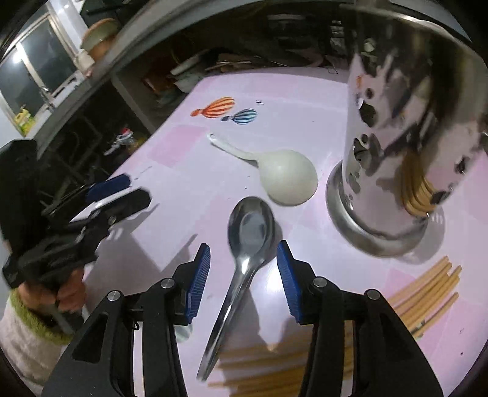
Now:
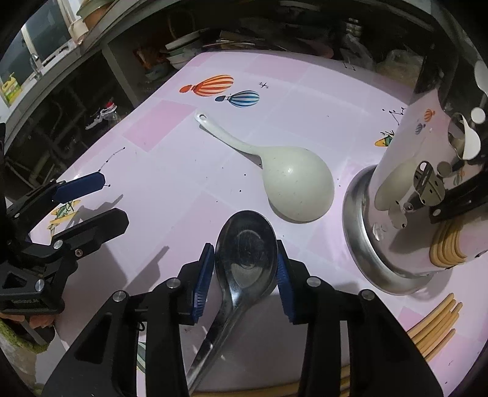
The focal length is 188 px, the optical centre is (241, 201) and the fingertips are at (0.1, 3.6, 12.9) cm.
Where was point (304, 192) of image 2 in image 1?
[293, 182]
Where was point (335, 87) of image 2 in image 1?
[320, 93]
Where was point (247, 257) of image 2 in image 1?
[252, 231]
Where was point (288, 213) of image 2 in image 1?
[282, 200]
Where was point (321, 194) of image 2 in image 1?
[307, 182]
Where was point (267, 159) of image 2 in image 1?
[262, 161]
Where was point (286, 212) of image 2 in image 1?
[280, 199]
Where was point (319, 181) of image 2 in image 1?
[304, 173]
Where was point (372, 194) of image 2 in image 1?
[343, 175]
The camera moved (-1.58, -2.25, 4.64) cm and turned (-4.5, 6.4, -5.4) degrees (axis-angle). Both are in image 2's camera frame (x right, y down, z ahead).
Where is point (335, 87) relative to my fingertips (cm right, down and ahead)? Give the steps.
Same point in image 1: (320, 93)
Lens distortion: too large to triangulate
Estimated depth: about 21.1 cm
Right of the camera: about 13.8 cm
Down from the camera: about -16.7 cm
From the fingertips = (right, down, depth) - fingertips = (13.8, -16.7, 21.1) - (0.1, 3.6, 12.9) = (13.7, -20.3, 8.2) cm
Between the fingers? no
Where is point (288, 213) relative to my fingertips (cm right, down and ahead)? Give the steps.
Same point in image 1: (282, 200)
Lens distortion: small
Corrected for the turn = (282, 200) rotated by (4.5, -6.4, 5.4) degrees = (261, 188)
Shift in x = 261 - 288 = -27 px
Pixels from centre = 261 - 241 = 20 px
Depth = (focal length * move right - pixels from centre * move ahead) / shift = (188 * (-1.58) - 20 * 4.64) / (-27) = (-297.04 - 92.8) / (-27) = -389.84 / (-27) = 14.4 cm
Right of the camera = (x - centre x) * depth / focal length = (288 - 241) * 14.4 / 188 = 3.6 cm
Down from the camera = (y - centre y) * depth / focal length = (213 - 201) * 14.4 / 188 = 0.9 cm
From the fingertips = (right, down, depth) - fingertips = (3.6, 0.9, 14.4) - (0.1, 3.6, 12.9) = (3.5, -2.7, 1.5) cm
Between the fingers? no
